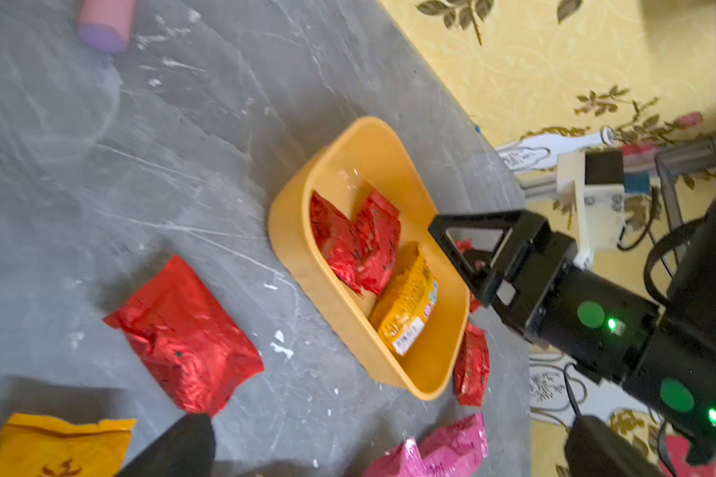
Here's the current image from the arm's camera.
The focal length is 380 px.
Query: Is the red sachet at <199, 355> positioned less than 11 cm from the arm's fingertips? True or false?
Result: false
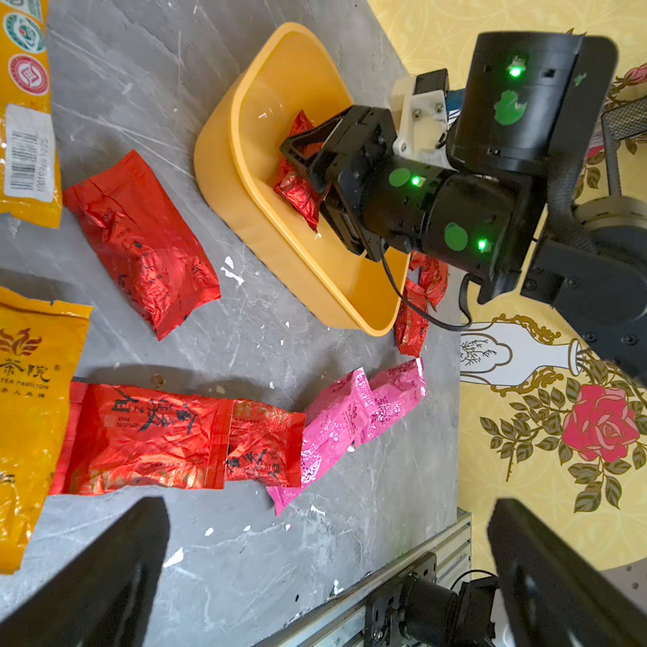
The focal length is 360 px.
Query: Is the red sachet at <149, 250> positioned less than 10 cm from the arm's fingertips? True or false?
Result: false
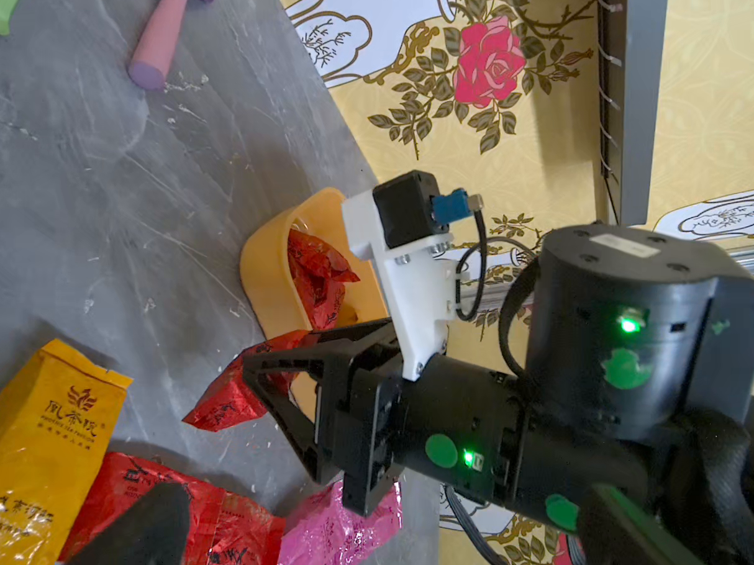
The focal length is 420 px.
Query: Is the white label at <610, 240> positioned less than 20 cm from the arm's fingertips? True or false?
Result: true
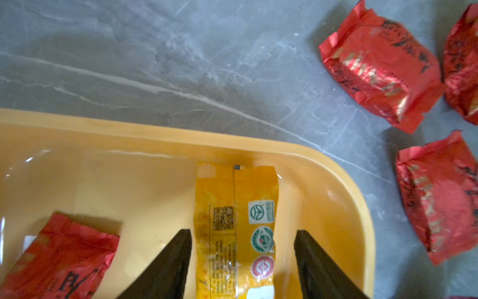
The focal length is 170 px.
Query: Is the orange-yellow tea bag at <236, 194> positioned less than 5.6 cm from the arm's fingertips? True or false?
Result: true
